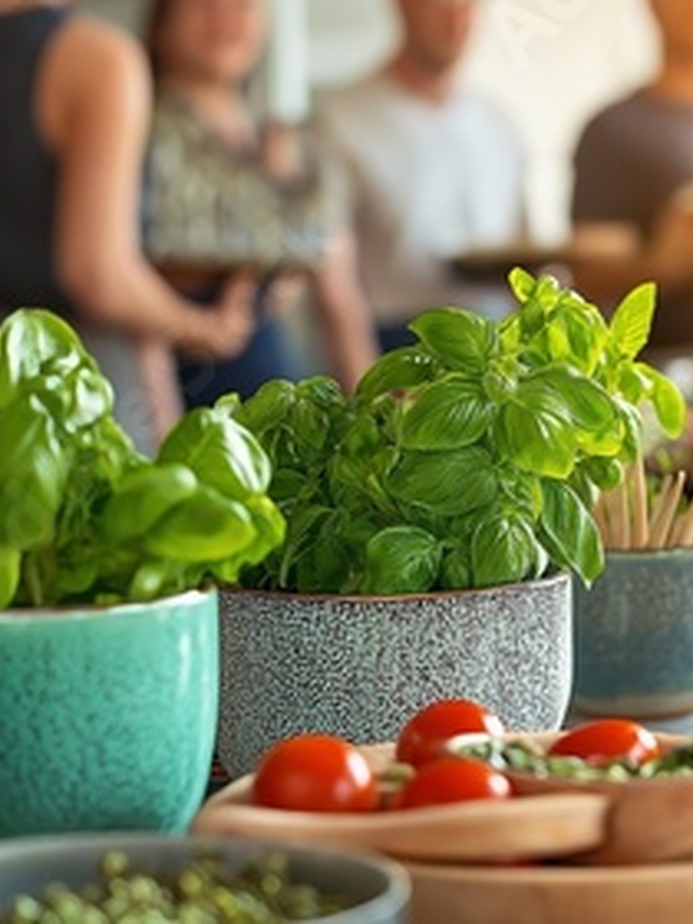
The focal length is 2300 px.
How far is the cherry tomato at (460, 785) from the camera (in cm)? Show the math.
Opposite edges: (397, 798), (510, 787)
Real size: about 4.7 cm
Apparent size = sqrt((510 - 397)^2 + (798 - 787)^2) = 114 px
Distance = focal length * real size / apparent size = 2300 * 4.7 / 114 = 94.8 cm
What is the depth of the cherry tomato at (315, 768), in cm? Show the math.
Opposite edges: (252, 784), (376, 784)
Real size: about 5.3 cm
Apparent size = 376 - 252 = 124 px
Distance = focal length * real size / apparent size = 2300 * 5.3 / 124 = 98.3 cm
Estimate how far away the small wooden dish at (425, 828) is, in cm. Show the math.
Opposite edges: (198, 812), (604, 831)
Real size: about 16.3 cm
Apparent size = sqrt((604 - 198)^2 + (831 - 812)^2) = 406 px
Distance = focal length * real size / apparent size = 2300 * 16.3 / 406 = 92.3 cm
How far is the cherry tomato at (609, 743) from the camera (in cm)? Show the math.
Opposite edges: (551, 746), (657, 748)
Real size: about 4.8 cm
Apparent size = sqrt((657 - 551)^2 + (748 - 746)^2) = 106 px
Distance = focal length * real size / apparent size = 2300 * 4.8 / 106 = 104.2 cm
